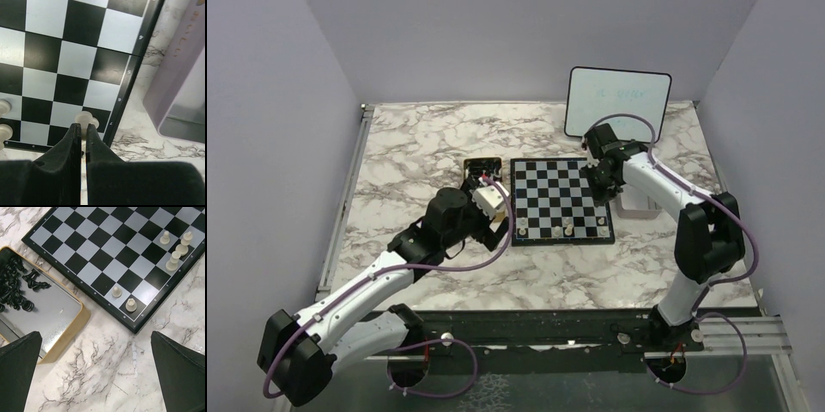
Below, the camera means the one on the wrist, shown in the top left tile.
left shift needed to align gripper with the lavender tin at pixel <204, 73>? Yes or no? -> No
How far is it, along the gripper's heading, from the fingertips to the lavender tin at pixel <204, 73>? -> 7.2cm
